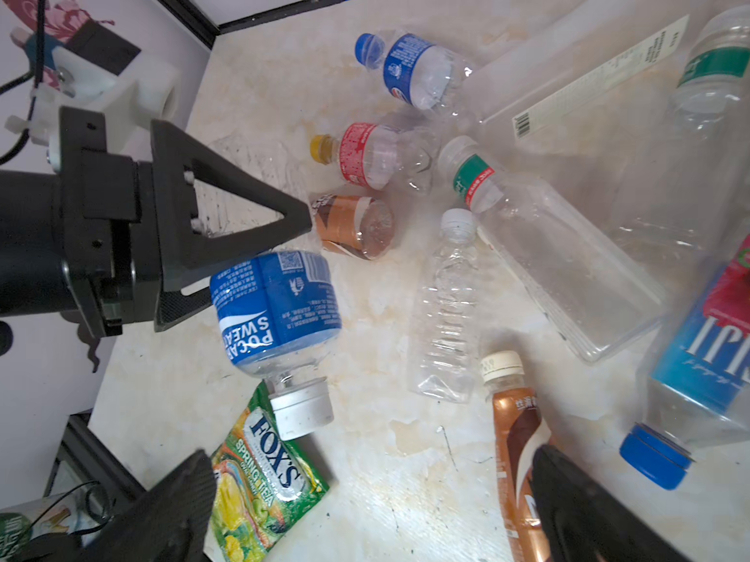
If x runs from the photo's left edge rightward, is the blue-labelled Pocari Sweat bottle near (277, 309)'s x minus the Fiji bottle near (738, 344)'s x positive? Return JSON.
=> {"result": "no"}
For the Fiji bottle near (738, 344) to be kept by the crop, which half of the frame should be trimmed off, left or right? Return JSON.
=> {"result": "left"}
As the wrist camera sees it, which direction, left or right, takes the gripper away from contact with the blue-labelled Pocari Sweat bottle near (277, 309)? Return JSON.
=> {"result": "right"}
